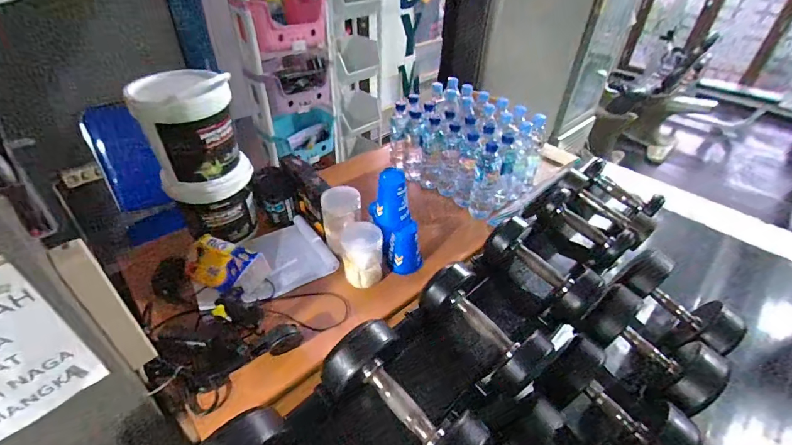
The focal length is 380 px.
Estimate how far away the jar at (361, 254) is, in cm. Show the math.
Edge pixels: (361, 221), (361, 288)
Real size ≈ 15.5 cm
Size in the image = 288 - 221 = 67 px
Depth = focal length · real size / size in the image = 380 · 15.5 / 67 = 87.9 cm
